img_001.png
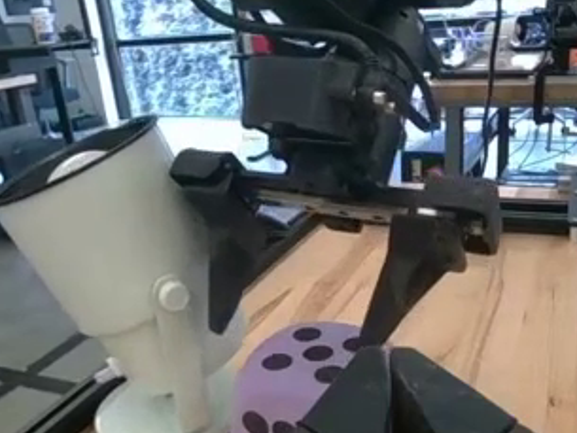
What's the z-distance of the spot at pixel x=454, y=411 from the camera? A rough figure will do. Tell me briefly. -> 8 cm, roughly.
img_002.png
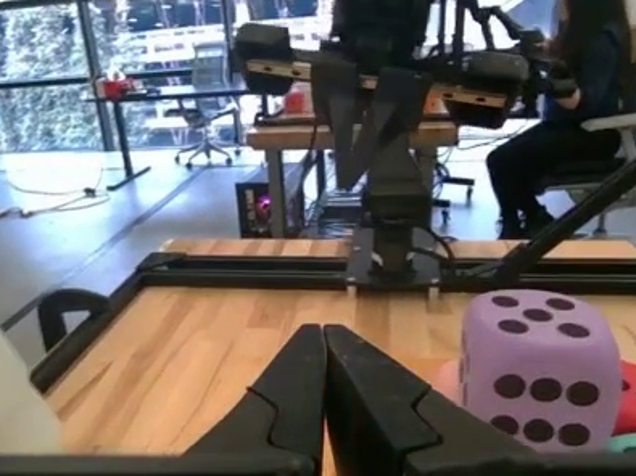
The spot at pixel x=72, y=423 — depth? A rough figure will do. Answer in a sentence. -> I'd say 49 cm.
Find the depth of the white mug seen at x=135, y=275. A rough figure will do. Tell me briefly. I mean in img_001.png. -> 35 cm or so.
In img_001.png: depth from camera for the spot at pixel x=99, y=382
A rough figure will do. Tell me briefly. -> 45 cm, roughly.
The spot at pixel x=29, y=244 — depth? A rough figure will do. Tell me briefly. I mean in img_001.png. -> Depth: 35 cm.
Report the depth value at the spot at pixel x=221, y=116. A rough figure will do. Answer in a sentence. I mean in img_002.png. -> The depth is 466 cm.
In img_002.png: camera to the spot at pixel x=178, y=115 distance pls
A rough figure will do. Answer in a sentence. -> It's 470 cm away.
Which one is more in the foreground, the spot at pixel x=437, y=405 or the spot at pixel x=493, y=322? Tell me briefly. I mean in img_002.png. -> The spot at pixel x=437, y=405, I think.
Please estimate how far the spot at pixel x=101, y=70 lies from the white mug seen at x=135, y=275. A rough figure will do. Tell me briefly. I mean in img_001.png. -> Estimated: 533 cm.
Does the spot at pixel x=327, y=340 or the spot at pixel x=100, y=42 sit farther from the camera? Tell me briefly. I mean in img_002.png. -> Farther: the spot at pixel x=100, y=42
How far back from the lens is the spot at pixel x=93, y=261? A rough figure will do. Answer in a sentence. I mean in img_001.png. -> The camera is 34 cm from the spot at pixel x=93, y=261.
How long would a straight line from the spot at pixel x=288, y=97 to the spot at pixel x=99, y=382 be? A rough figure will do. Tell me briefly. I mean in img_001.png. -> Straight line: 28 cm.
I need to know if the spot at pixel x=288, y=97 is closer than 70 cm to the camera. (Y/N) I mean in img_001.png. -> Y.
